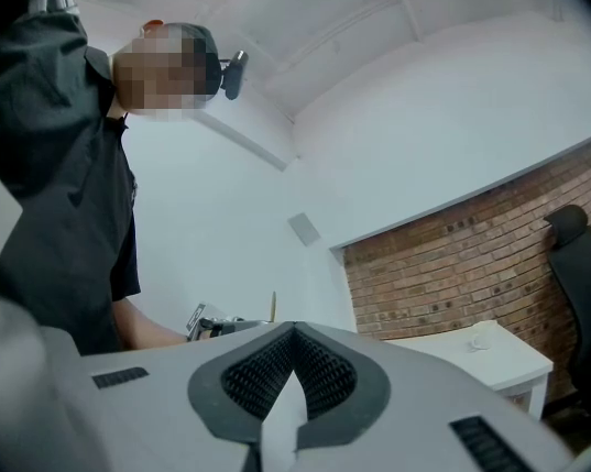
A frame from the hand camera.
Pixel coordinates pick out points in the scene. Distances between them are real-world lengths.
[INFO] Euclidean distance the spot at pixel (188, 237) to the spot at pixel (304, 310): 74.7cm
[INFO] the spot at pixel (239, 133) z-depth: 107.8cm
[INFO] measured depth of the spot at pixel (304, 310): 94.8cm
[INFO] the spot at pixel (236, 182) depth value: 97.5cm
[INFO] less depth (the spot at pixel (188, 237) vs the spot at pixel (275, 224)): The spot at pixel (188, 237)
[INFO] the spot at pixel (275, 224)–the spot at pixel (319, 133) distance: 105.7cm
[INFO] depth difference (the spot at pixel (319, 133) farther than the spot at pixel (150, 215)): 89.0cm
